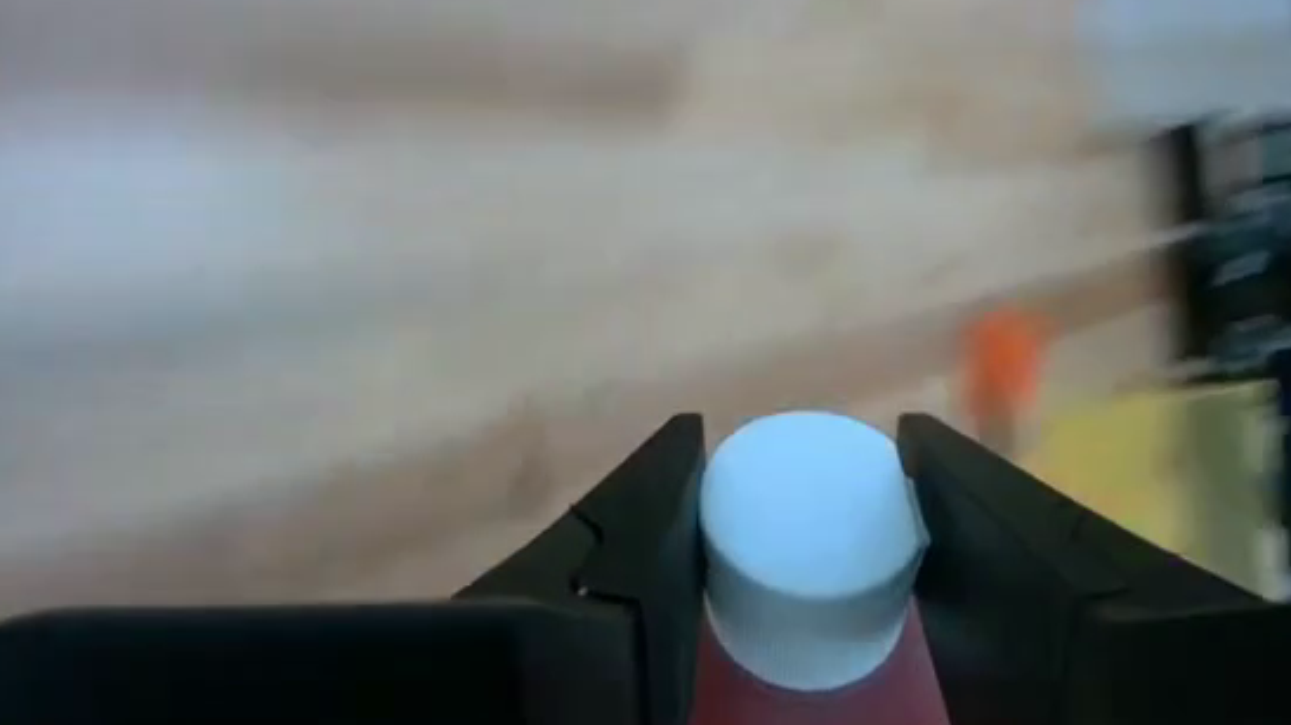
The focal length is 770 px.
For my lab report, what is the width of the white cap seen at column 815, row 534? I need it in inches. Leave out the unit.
1.0
